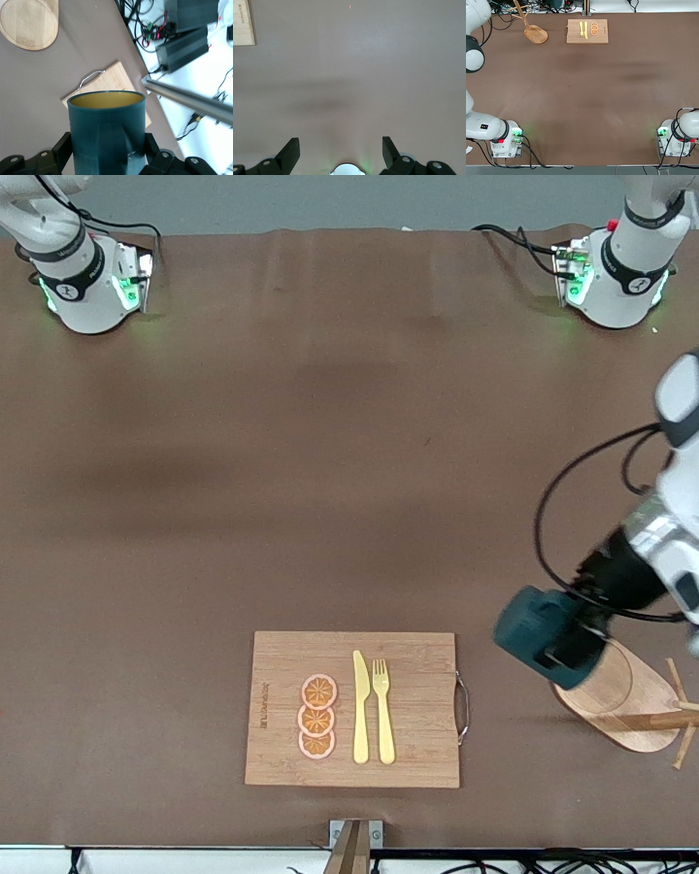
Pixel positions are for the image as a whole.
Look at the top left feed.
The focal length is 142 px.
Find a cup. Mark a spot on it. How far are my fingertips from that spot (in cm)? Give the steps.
Where the fingertips would meet: pixel (108, 142), depth ≈ 16.4 cm
Cup: pixel (105, 124), depth ≈ 10.3 cm
Forward = object depth − fingertip depth = 10.3 − 16.4 = -6.1 cm
Right of the fingertips ≈ 0.2 cm
Down from the fingertips ≈ -3.7 cm
Straight-line distance = √(forward² + right² + down²) = √((-6.1)² + 0.2² + (-3.7)²) = 7.1 cm
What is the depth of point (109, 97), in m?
0.17
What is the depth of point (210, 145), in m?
0.99
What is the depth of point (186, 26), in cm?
54.7
